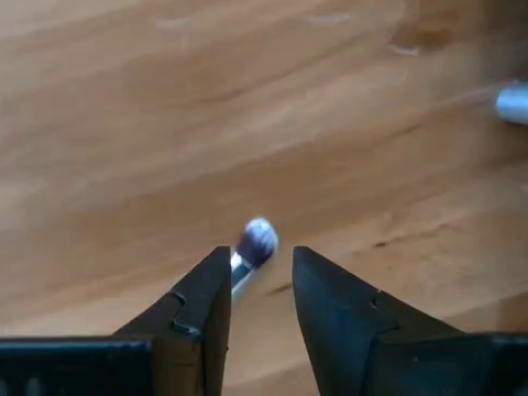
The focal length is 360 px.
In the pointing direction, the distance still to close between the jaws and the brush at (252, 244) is 0.7 inches.
